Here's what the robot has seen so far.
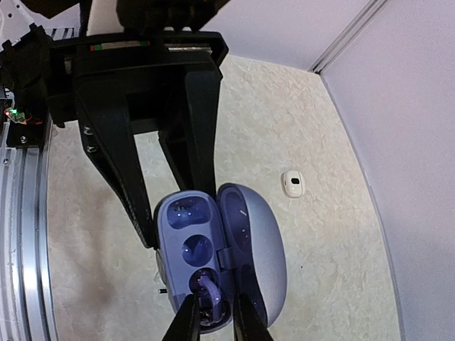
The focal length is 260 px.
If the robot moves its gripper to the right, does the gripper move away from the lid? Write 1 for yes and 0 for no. 0
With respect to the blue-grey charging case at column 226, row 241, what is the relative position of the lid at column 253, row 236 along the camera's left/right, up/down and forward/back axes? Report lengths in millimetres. 9 right, 6 up, 16 back
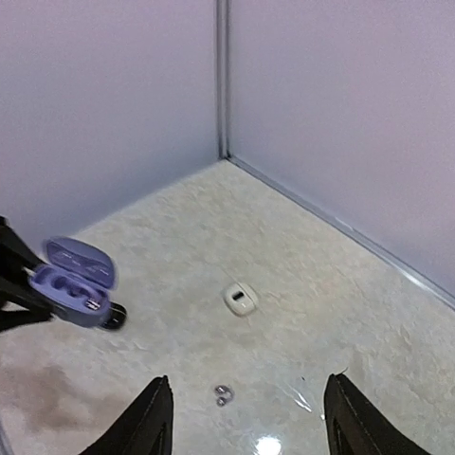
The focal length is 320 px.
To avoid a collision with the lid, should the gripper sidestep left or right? right
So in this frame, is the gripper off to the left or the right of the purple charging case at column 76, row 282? right
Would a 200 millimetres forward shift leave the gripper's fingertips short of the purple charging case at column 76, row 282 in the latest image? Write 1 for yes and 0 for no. 0
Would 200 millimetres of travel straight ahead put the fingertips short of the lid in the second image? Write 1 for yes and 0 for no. 0
